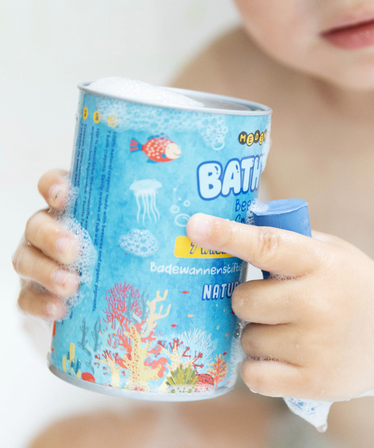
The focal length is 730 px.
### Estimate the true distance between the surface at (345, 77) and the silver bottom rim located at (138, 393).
22.2 centimeters.

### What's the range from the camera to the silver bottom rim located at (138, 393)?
28.2 centimeters.

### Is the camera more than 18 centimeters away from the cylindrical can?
Yes.

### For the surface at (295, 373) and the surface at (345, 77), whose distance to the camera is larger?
The surface at (345, 77).

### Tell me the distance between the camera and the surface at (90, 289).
28.2 centimeters.

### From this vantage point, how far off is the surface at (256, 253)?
28.2 centimeters.

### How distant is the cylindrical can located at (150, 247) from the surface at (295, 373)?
8.4 centimeters.

